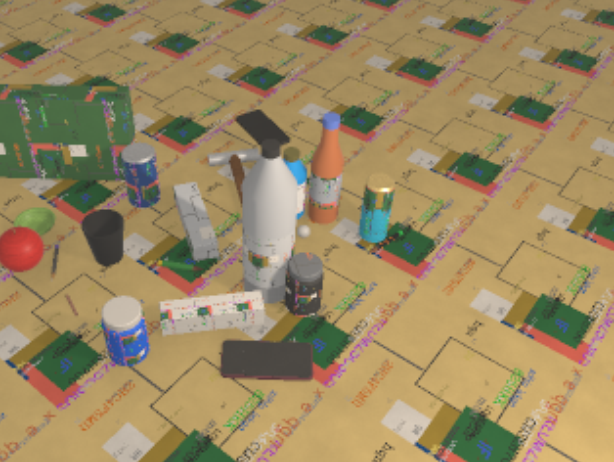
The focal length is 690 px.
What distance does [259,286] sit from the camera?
46.26 inches

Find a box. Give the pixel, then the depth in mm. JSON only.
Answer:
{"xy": [196, 222], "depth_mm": 1286}

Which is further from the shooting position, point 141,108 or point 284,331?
point 141,108

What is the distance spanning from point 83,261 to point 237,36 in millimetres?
910

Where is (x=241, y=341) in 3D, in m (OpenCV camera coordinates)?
(-0.109, 0.182, 1.129)

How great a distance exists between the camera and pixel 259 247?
1.110 metres

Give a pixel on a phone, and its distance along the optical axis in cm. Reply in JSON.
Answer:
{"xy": [266, 361], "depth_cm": 110.5}

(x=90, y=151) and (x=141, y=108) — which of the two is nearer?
(x=90, y=151)

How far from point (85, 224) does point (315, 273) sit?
0.432 m

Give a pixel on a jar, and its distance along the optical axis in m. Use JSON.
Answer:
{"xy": [126, 331], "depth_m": 1.029}

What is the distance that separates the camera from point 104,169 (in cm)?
139.7

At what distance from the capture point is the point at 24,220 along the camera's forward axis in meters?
1.303

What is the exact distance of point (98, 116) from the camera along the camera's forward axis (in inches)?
51.42

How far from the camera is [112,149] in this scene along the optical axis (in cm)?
136.2

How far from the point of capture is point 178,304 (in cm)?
113.5

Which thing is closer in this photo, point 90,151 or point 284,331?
point 284,331

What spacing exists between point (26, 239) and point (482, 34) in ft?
4.494

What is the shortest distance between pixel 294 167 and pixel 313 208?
10.0 centimetres

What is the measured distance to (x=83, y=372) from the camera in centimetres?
107.4

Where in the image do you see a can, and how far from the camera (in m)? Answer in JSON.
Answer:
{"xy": [141, 175], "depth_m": 1.299}

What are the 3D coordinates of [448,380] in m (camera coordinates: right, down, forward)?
(0.220, 0.235, 1.112)
